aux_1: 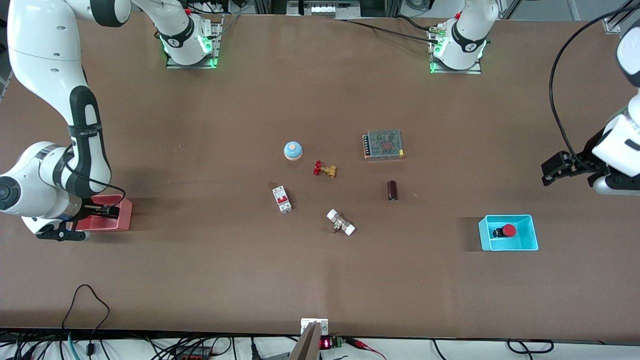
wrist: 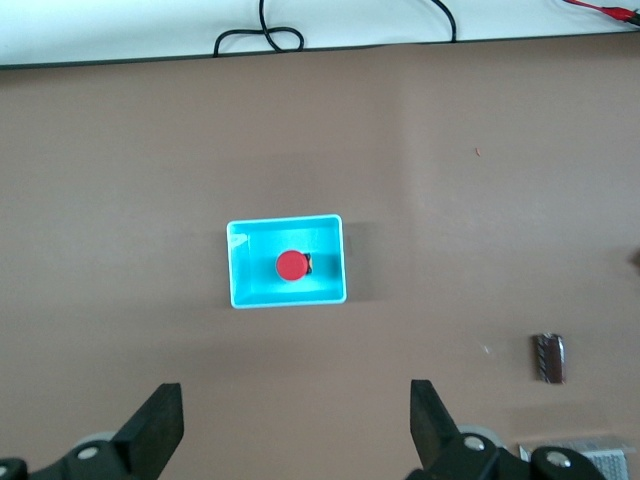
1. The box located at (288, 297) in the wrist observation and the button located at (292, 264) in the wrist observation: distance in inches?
2.5 in.
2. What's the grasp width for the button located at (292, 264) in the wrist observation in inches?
1.7 in.
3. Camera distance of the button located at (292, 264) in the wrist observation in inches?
18.5 in.
